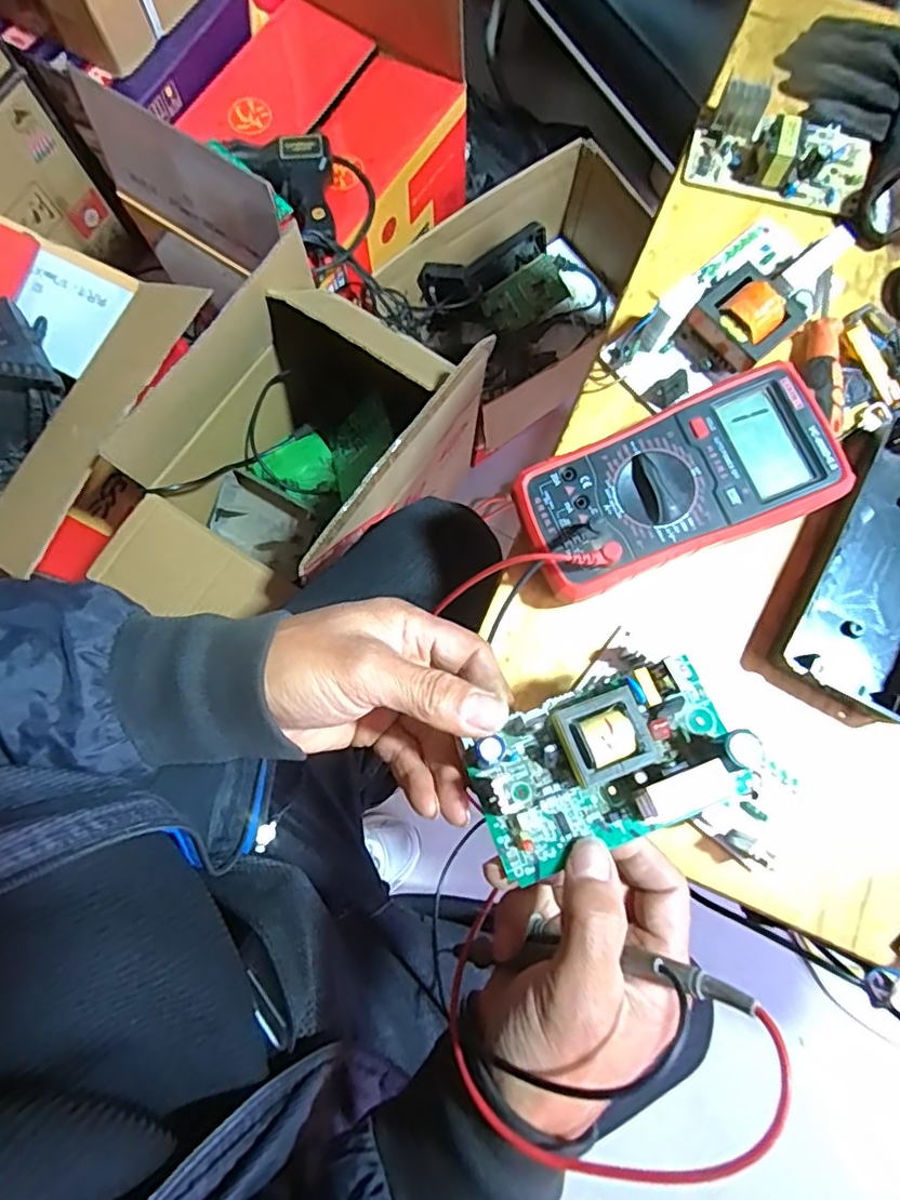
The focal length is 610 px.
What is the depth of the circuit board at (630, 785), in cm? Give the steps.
Endpoints: (491, 838), (751, 732)
True size ≈ 13.0 cm
Apparent size = √((751 - 491)² + (838 - 732)²) = 281 px
Depth = focal length · true size / apparent size = 610 · 13.0 / 281 = 28.2 cm
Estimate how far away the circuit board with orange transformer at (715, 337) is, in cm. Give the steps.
Endpoints: (626, 391), (842, 225)
True size ≈ 18.1 cm
Apparent size = √((842 - 626)² + (391 - 225)²) = 272 px
Depth = focal length · true size / apparent size = 610 · 18.1 / 272 = 40.6 cm
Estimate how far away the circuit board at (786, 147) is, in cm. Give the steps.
Endpoints: (696, 128), (869, 166)
True size ≈ 12.6 cm
Apparent size = √((869 - 696)² + (166 - 128)²) = 177 px
Depth = focal length · true size / apparent size = 610 · 12.6 / 177 = 43.4 cm
